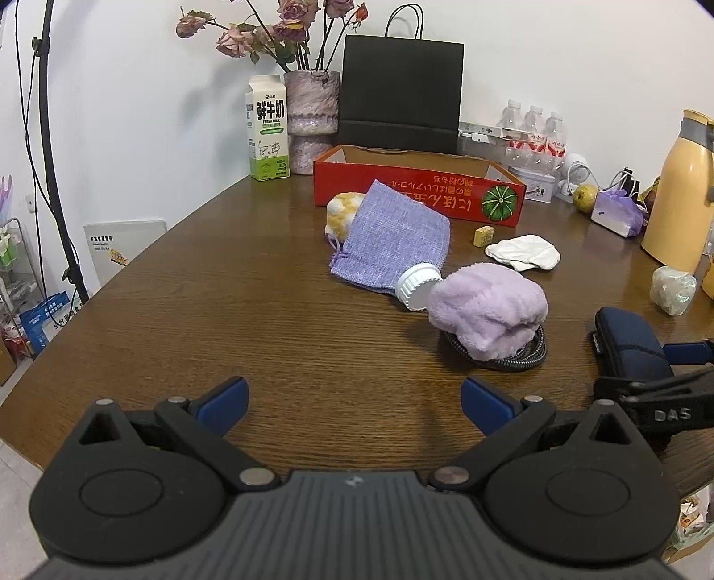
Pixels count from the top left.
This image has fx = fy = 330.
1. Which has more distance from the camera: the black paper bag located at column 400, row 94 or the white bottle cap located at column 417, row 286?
The black paper bag.
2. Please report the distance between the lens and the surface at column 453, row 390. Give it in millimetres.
203 mm.
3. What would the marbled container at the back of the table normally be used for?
Holding flowers
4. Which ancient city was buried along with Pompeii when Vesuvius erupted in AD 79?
Herculaneum was also buried by the eruption of Vesuvius.
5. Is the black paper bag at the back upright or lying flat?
Upright
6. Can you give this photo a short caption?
Robot grippers over a cluttered wooden table
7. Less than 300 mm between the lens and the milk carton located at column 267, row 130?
Nope.
